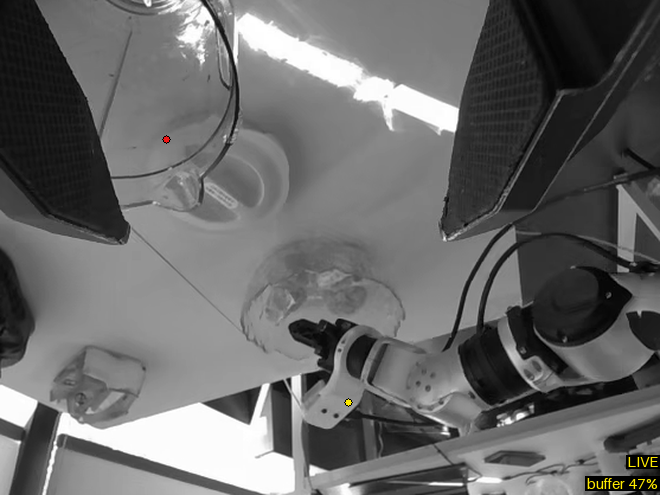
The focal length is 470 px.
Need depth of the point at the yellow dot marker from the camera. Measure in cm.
about 47.7 centimeters
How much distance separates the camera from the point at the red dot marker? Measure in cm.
about 23.6 centimeters
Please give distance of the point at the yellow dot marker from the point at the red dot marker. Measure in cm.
about 33.8 centimeters
